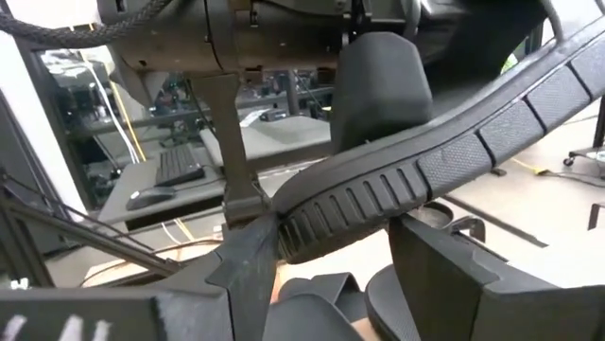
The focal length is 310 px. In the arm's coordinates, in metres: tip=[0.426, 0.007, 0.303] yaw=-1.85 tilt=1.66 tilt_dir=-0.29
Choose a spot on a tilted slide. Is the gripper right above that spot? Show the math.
Tilted slide: at (379, 198)
Going straight down, the gripper lands at: (337, 222)
Offset right in the image ≈ 0.014 m
Offset up in the image ≈ -0.010 m, ignoring height (the point only appears above the landing spot because of the viewpoint)
Image right, in the arm's axes = (cos(yaw), sin(yaw)) = (cos(-1.85), sin(-1.85)) = (-0.276, -0.961)
Image up, in the arm's axes = (-sin(yaw), cos(yaw)) = (0.961, -0.276)
Move = offset right * image right + offset up * image up = 0.014 * (-0.276, -0.961) + (-0.010) * (0.961, -0.276) = (-0.013, -0.011) m
Goal = tip + move = (0.426, 0.007) + (-0.013, -0.011) = (0.413, -0.004) m
Length of the move = sqrt((-0.013)^2 + (-0.011)^2) = 0.017 m
Lined up (within 0.02 m)? 0.017 < 0.02, so yes
